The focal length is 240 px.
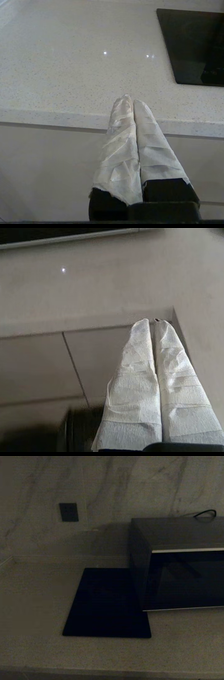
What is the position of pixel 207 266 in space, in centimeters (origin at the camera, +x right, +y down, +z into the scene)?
(20.7, -15.8, 50.8)

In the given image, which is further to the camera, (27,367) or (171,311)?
(27,367)

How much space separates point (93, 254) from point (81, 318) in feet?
0.567

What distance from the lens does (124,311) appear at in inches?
17.84

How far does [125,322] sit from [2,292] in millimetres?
250

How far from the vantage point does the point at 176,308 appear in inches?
17.49

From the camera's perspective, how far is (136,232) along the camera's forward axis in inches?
23.12

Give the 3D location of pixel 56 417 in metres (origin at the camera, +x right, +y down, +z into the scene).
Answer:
(-0.195, 0.273, 0.856)

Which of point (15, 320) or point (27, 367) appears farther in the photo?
point (27, 367)

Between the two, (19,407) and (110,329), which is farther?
(19,407)

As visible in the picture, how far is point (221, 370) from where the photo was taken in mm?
362

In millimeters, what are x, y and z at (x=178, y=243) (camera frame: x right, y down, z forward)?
(156, -226, 552)

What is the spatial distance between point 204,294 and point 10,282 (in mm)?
389

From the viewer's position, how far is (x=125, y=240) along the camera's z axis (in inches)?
22.27

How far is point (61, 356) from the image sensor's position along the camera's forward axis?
55.9cm

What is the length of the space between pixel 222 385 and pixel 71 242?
0.456m

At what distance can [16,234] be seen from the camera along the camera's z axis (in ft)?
1.763

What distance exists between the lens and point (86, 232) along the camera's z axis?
1.839 feet

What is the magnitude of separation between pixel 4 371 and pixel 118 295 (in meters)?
0.342

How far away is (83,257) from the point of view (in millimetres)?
535

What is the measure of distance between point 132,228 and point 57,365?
37.5cm
